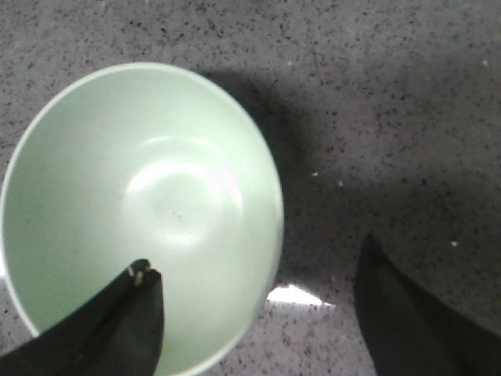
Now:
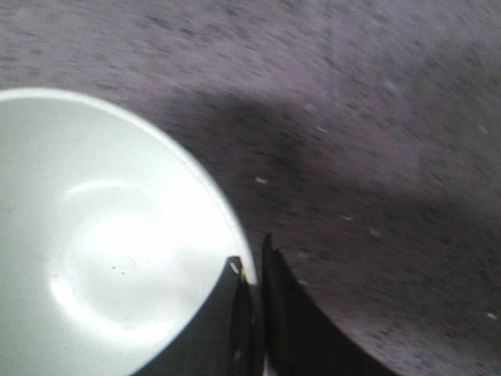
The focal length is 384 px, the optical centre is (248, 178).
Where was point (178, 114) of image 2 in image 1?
hidden
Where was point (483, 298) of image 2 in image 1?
[446, 227]
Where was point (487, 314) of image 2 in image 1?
[450, 242]
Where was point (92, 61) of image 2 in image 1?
[78, 67]
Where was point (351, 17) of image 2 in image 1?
out of view
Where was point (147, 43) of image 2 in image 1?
[124, 44]
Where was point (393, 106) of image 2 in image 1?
[345, 69]
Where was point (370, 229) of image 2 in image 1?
[338, 180]
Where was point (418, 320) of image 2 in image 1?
[391, 255]
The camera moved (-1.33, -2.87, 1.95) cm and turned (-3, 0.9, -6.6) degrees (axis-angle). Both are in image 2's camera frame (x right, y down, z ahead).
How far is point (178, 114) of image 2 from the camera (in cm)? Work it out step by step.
Match in image 1: hidden, so can't triangulate
Estimated depth ≈ 20.8 cm
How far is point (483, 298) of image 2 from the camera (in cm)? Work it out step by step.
Match in image 1: (446, 227)
Lens distortion: small
Without the rotation = (446, 227) rotated by (3, -0.9, 6.6) degrees = (431, 228)
Disparity in y = 228 - 298 = -70 px
Pixels from centre = 228 - 178 = 50 px
Depth = (focal length × move down - pixels from centre × move ahead) / disparity = (384 × (-2.87) - 50 × 1.95) / (-70) = (-1102.08 - 97.5) / (-70) = -1199.58 / (-70) = 17.1 cm
